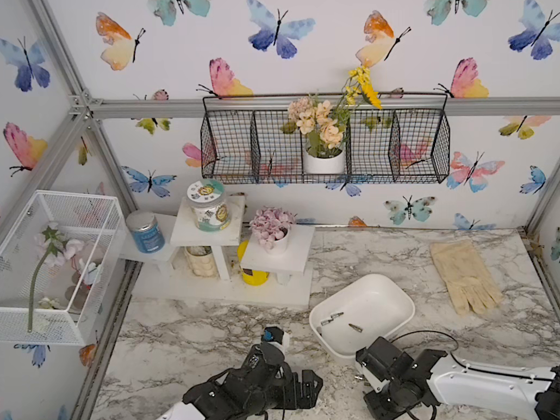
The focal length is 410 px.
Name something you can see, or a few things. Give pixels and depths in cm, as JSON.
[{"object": "white pot pink flowers", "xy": [271, 226], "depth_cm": 88.6}, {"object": "cream bubble pot with succulent", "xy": [200, 257], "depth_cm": 104.7}, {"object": "blue can", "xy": [148, 237], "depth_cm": 92.2}, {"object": "white tiered wooden shelf", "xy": [228, 266], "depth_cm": 107.0}, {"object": "yellow plastic bottle", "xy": [253, 278], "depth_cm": 105.5}, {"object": "green lidded jar", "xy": [211, 211], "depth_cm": 86.6}]
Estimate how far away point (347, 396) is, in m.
0.910
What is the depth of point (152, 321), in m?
1.038
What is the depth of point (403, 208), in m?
1.218
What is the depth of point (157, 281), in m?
1.096
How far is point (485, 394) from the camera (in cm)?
54.8
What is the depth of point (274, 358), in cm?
64.7
